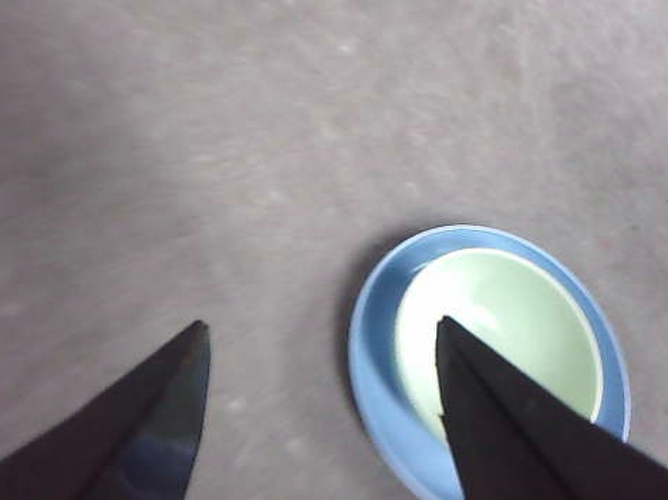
Hey, the gripper's getting a bit close to the blue plate at (x=419, y=459) — which way should it scoot sideways to back off?
Answer: Left
Looking at the picture, is the bowl at (x=438, y=267) down or up from the blue plate at (x=419, y=459)? Just say which.
Answer: Up
Can you tell me which way the gripper should slide sideways to line up with the bowl at (x=438, y=267)?
Answer: Right
